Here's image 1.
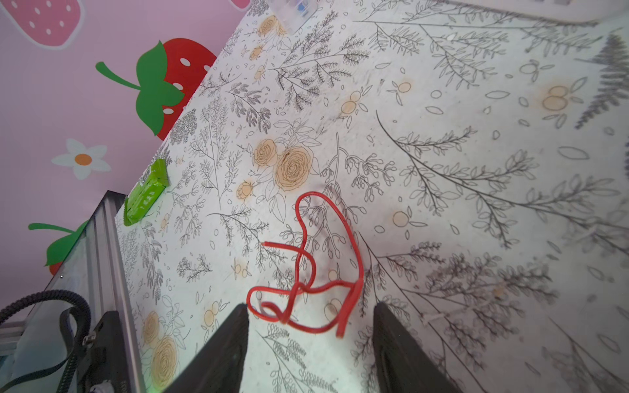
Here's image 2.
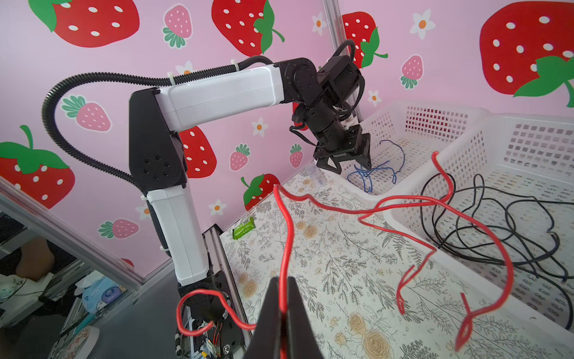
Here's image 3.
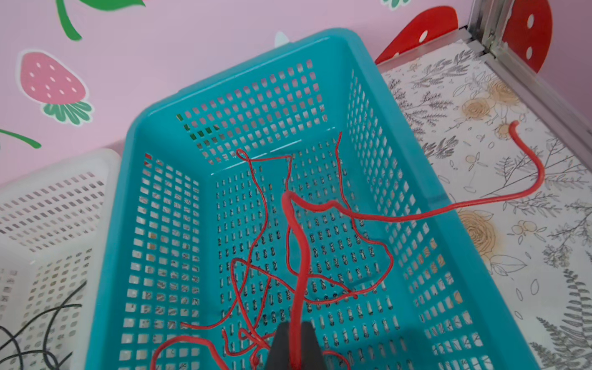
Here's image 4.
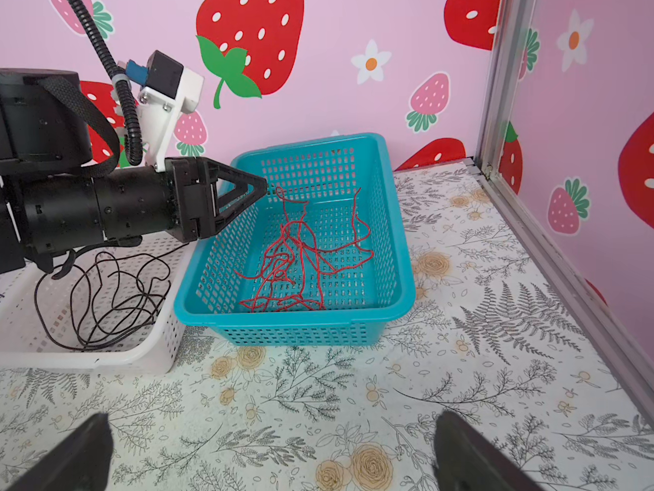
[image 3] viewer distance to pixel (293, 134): 35.3 centimeters
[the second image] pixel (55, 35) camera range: 43.5 centimeters
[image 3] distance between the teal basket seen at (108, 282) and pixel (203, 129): 17.9 centimeters
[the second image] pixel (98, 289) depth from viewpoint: 63.6 centimeters
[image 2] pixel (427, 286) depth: 35.0 centimeters
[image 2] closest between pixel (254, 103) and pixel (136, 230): Pixel (254, 103)
